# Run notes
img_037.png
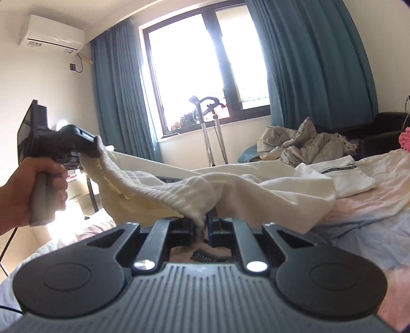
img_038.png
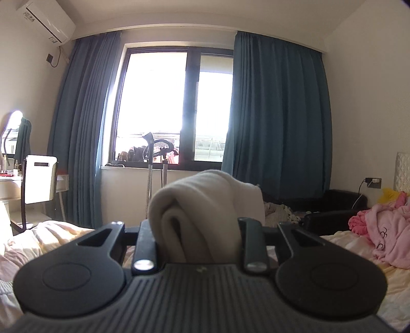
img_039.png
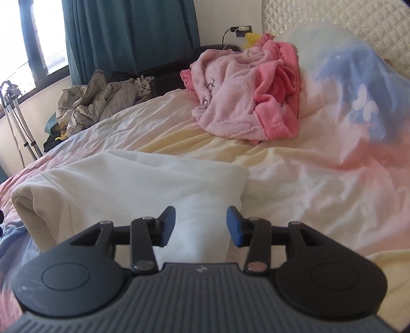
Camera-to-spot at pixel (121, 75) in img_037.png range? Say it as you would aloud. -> one hundred eighty centimetres
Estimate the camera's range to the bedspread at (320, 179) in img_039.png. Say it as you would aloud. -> twenty-five centimetres
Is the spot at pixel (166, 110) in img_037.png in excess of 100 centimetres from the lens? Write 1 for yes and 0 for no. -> 1
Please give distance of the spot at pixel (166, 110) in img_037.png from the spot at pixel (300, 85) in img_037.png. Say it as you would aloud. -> one hundred forty-four centimetres
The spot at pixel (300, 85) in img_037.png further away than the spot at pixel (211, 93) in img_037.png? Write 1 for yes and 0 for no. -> 0
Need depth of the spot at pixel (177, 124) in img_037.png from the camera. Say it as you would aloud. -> two hundred ten centimetres
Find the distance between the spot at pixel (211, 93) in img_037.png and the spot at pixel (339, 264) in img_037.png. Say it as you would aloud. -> two hundred three centimetres
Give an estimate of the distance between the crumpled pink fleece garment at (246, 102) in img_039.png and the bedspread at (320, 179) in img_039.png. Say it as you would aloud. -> twenty-two centimetres
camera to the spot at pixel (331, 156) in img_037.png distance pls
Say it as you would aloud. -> one hundred four centimetres
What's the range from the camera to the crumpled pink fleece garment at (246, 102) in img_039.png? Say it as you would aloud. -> thirty-eight centimetres
